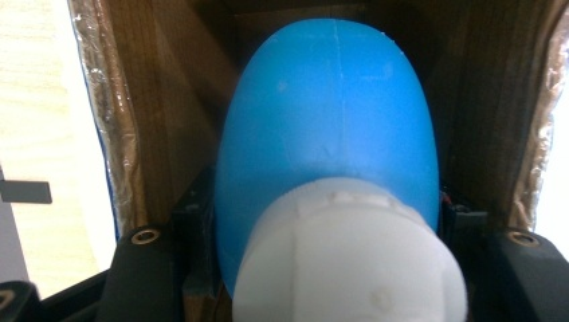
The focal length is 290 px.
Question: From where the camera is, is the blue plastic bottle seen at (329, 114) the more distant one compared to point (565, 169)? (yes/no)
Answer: no

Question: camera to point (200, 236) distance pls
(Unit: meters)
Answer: 0.074 m

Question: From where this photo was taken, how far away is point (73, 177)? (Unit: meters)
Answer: 0.259 m

